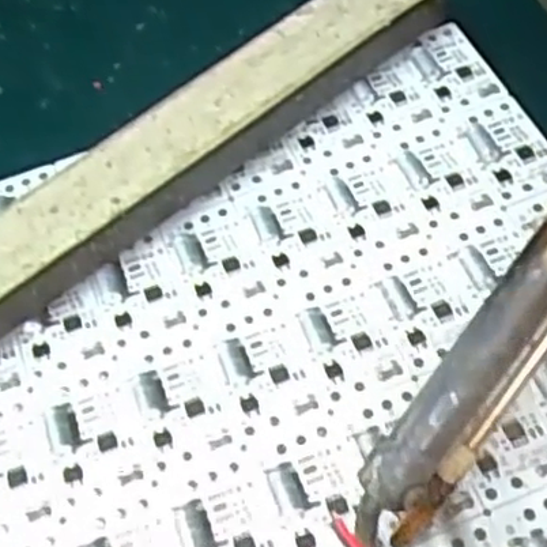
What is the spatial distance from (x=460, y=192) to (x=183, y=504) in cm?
12.8

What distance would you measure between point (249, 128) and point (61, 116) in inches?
4.21

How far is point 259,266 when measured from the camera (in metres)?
0.27

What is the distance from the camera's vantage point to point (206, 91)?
0.27 meters

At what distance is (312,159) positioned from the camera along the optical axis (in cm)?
28.6

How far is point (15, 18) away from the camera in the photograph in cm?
36.7

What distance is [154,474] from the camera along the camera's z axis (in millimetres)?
235

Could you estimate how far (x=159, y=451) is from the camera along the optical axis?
23.7 cm

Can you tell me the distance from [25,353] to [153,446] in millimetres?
51

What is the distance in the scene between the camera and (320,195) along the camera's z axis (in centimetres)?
27.8

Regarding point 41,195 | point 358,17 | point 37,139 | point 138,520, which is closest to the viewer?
point 138,520

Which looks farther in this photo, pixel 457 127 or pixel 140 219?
pixel 457 127

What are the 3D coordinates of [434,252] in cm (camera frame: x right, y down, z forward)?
(4.9, -0.7, 26.3)

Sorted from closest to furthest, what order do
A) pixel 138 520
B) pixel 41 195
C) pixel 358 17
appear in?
pixel 138 520 < pixel 41 195 < pixel 358 17

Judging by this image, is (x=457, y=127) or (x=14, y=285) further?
(x=457, y=127)

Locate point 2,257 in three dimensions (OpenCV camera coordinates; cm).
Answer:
(-7.8, -0.5, 24.5)

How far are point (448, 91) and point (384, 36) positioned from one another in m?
0.03

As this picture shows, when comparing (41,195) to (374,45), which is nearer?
(41,195)

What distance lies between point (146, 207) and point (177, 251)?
0.73 inches

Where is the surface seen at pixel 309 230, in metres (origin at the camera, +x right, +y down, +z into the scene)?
(0.011, -0.014, 0.271)

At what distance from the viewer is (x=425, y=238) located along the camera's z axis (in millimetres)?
266

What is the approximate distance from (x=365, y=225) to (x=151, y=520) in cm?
10.9

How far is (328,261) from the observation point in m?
0.27
